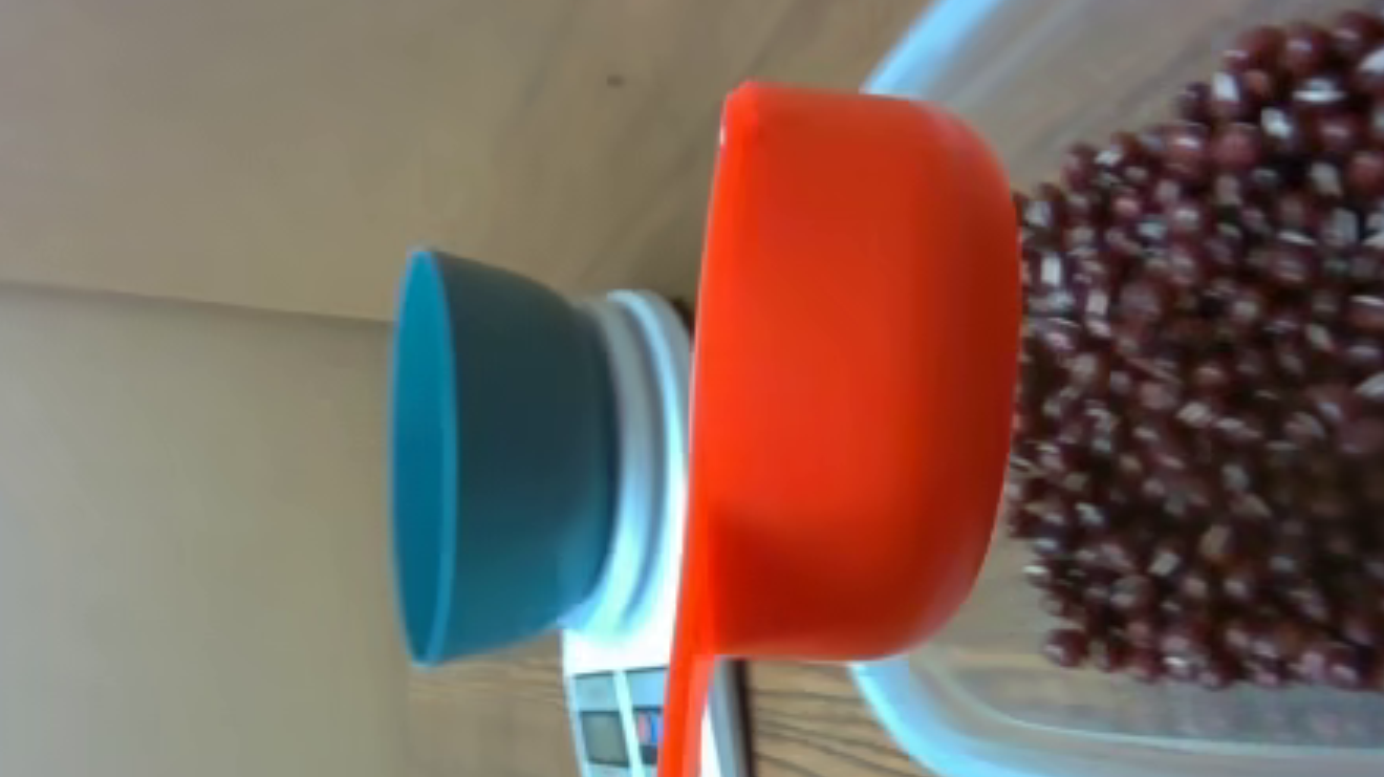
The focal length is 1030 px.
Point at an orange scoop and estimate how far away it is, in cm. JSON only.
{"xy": [857, 328], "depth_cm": 9.3}
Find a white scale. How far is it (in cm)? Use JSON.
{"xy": [621, 624], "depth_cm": 41.0}
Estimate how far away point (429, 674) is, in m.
0.97
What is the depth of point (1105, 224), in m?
0.17
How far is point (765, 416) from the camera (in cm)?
9.3
